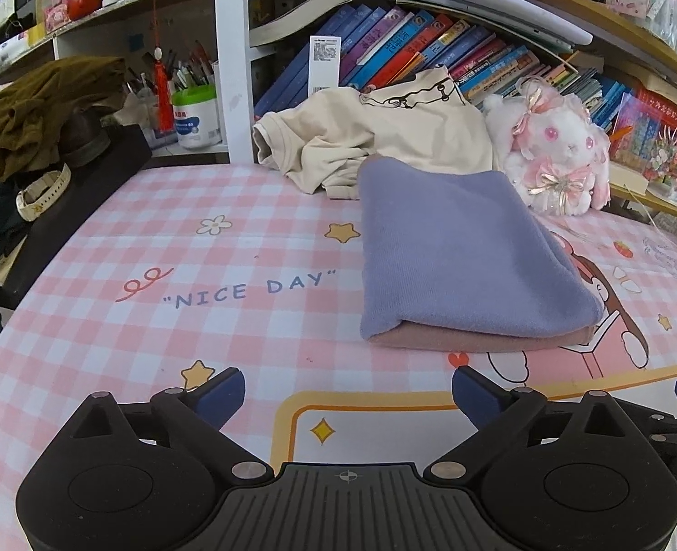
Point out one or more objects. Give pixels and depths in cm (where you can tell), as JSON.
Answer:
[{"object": "crumpled cream shirt", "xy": [386, 128], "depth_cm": 39.1}, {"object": "pen pot", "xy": [196, 115], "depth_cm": 47.9}, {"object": "folded blue-purple garment", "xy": [463, 246], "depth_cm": 26.1}, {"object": "pink checked mat", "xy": [176, 257], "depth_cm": 31.6}, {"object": "watch", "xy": [41, 195]}]

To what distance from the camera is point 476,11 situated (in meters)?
0.328

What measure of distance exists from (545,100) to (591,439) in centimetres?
42.3

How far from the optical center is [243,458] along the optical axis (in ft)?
0.207

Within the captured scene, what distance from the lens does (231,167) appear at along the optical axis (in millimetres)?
464

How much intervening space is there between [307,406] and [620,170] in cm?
62.9

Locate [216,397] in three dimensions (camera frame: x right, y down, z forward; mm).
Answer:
(-43, 42, 109)

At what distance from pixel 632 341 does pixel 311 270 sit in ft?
1.093

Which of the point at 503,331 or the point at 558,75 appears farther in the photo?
the point at 558,75

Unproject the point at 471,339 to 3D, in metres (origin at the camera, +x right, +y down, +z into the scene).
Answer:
(0.095, 0.045, 0.229)

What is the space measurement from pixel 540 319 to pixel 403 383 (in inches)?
4.30

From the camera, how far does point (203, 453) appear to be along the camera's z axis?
0.210ft

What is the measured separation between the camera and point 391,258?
24.2cm

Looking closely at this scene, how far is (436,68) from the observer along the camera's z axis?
16.07 inches

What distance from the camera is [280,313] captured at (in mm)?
267

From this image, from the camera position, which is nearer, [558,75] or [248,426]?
[248,426]

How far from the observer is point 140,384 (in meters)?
0.210

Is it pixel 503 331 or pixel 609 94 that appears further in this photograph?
pixel 609 94
